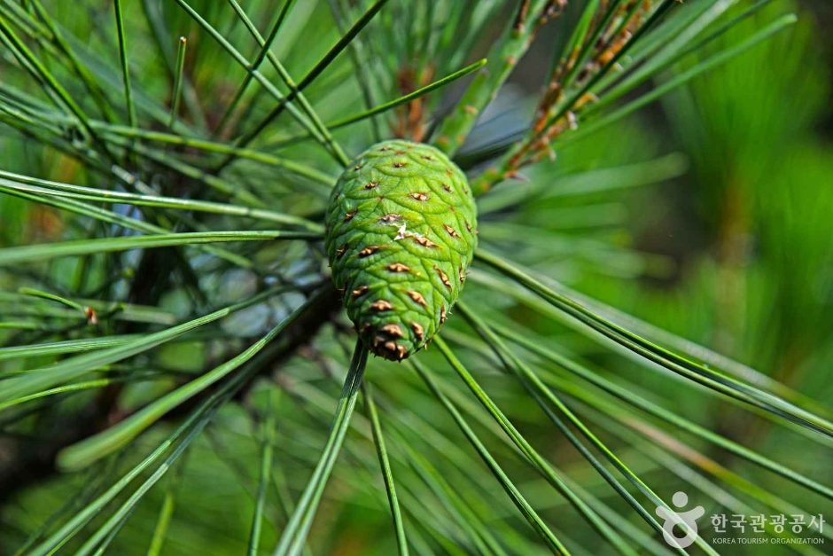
Jaw opening for the green pine cone at (400, 244)?
I'd put it at 0.030 m.
Guess how far the green pine cone at (400, 244) is from the lens.
The depth is 0.174 m.
How long is the green pine cone at (400, 244) physically?
Probably 0.043 m.
